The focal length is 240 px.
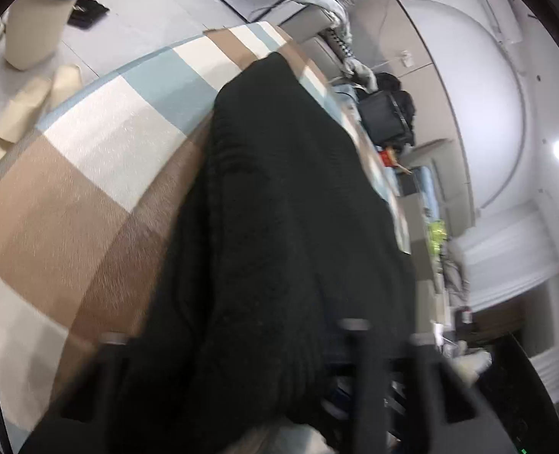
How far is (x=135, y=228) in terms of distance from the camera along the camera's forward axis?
0.118 m

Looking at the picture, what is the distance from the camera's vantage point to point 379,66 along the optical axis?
6.521 feet

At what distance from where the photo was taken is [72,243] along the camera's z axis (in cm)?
8.7

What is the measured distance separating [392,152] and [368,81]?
0.712 meters

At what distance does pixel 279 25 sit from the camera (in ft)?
4.493

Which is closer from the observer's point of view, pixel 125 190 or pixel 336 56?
pixel 125 190

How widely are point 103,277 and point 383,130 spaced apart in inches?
56.86

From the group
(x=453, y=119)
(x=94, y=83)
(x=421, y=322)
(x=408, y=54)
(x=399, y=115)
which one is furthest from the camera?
(x=453, y=119)

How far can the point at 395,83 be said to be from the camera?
1966 mm

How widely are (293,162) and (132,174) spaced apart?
0.481ft

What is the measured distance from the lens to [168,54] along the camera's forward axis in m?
0.161

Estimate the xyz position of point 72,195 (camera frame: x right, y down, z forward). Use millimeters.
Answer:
(-112, -16, 90)

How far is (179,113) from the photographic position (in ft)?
0.529

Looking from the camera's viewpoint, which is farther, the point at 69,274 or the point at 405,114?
the point at 405,114

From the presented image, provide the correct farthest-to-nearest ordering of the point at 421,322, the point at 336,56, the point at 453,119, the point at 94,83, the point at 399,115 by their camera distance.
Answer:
the point at 453,119 > the point at 336,56 > the point at 399,115 > the point at 421,322 > the point at 94,83

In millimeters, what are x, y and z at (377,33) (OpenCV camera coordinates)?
(1110, -2080, 1734)

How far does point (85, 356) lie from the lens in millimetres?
75

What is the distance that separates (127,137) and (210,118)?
0.081 metres

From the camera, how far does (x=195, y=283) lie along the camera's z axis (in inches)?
4.53

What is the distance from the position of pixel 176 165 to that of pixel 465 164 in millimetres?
3837

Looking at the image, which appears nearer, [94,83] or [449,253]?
[94,83]

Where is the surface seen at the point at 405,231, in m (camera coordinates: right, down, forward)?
(0.451, 0.019, 0.756)

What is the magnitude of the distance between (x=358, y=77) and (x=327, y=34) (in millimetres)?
471
